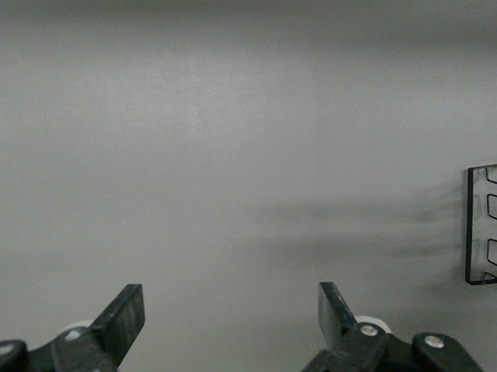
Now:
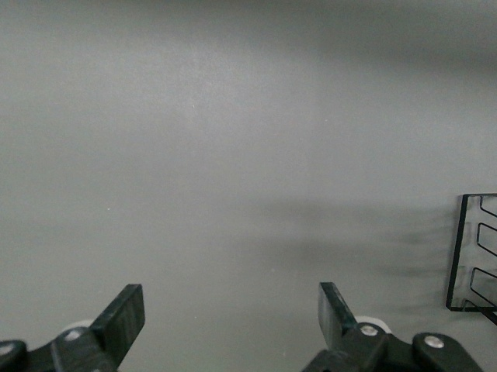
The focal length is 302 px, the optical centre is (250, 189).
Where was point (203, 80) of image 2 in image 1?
[201, 87]
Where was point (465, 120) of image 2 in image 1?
[461, 95]
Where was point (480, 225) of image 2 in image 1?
[488, 196]
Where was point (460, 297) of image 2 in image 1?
[478, 271]
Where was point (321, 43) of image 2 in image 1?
[311, 37]
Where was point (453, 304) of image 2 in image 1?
[472, 279]
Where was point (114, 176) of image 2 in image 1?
[126, 189]
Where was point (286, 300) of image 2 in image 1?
[307, 292]
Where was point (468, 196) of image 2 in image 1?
[473, 169]
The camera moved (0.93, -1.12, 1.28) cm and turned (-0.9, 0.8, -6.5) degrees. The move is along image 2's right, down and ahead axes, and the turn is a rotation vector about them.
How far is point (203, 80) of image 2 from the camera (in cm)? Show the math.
In image 1: (201, 87)
Lens distortion: small
With the camera's turn undone = (201, 87) rotated by (0.9, -0.8, 6.5) degrees = (209, 76)
Shift in x = 209 − 203 = 6 px, too small to triangulate
Depth ≈ 50.7 cm
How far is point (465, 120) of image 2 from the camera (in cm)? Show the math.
In image 1: (461, 95)
Lens distortion: small
With the camera's turn undone = (461, 95) rotated by (0.9, -0.8, 6.5) degrees = (465, 115)
Shift in y = 115 − 120 = -5 px, too small to triangulate
Depth ≈ 50.8 cm
